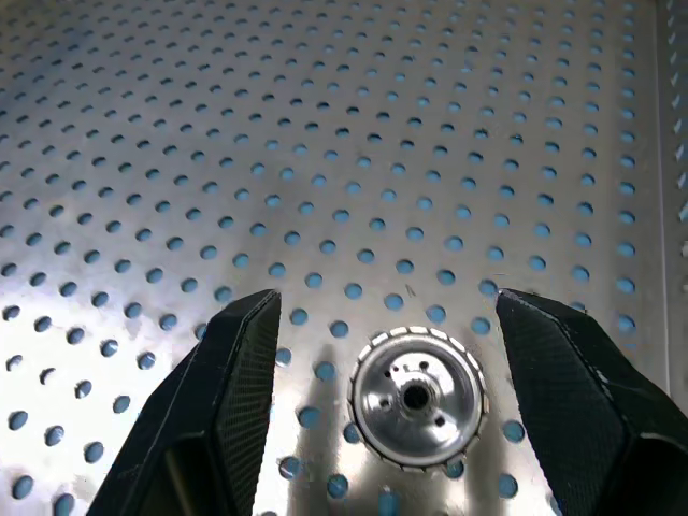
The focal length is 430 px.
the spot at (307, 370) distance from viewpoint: 143 millimeters
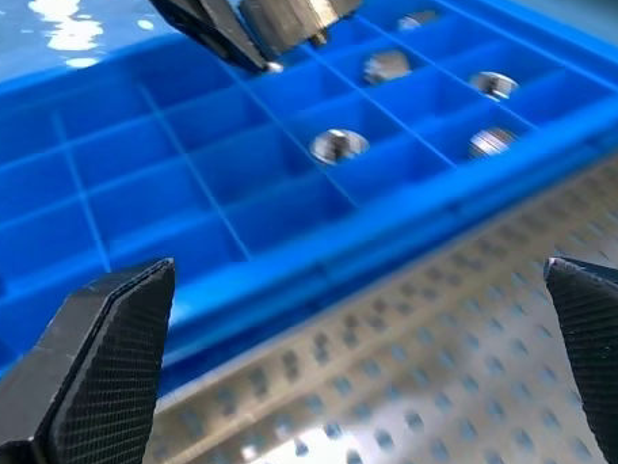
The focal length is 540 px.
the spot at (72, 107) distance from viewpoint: 312 millimeters
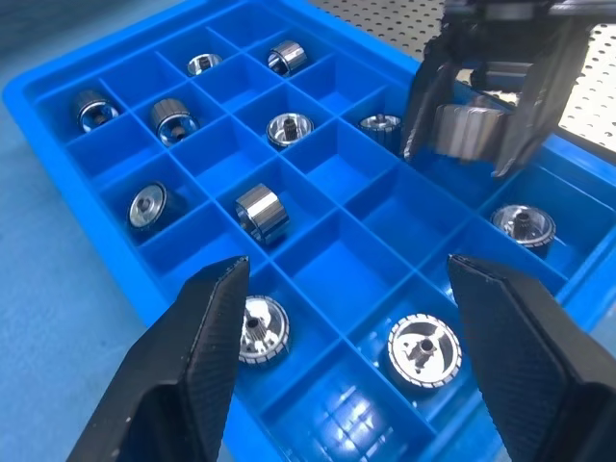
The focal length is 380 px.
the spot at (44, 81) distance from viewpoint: 268 millimeters
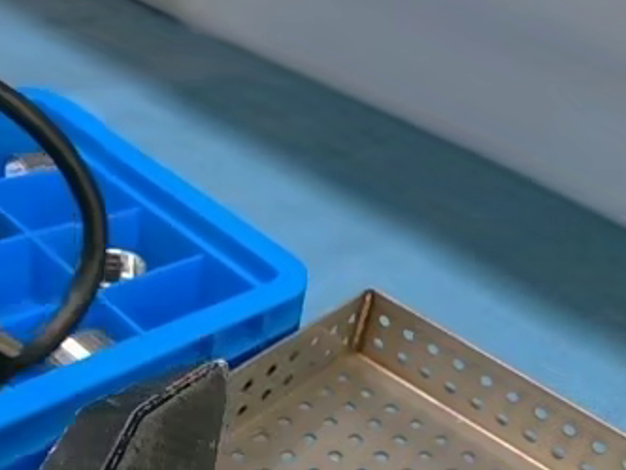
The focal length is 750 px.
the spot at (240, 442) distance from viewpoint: 317 millimeters
